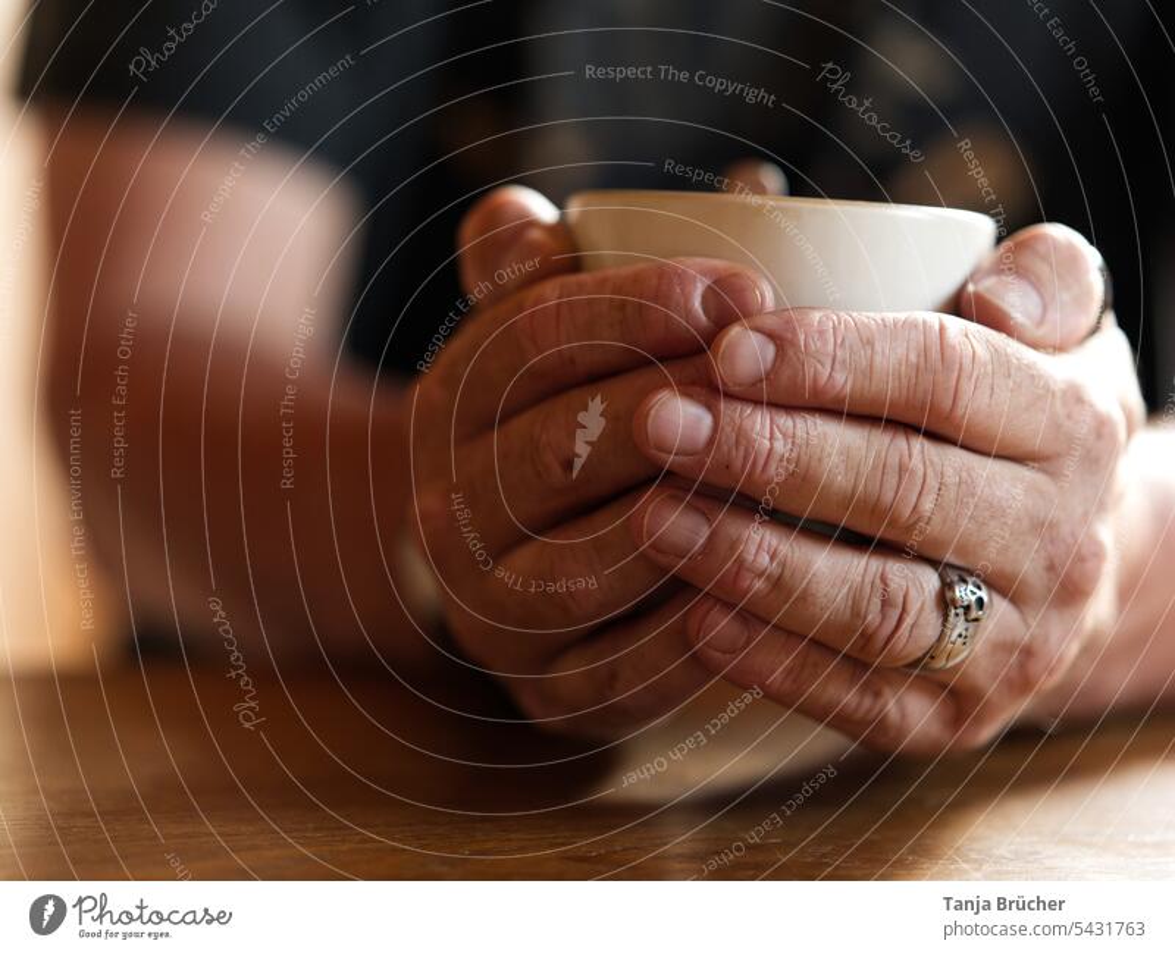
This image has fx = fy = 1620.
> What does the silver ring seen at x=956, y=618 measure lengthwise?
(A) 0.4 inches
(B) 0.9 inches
(B) 0.9 inches
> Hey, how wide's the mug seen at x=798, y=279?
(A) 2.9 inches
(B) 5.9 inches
(A) 2.9 inches
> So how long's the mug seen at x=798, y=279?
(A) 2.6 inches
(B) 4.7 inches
(B) 4.7 inches
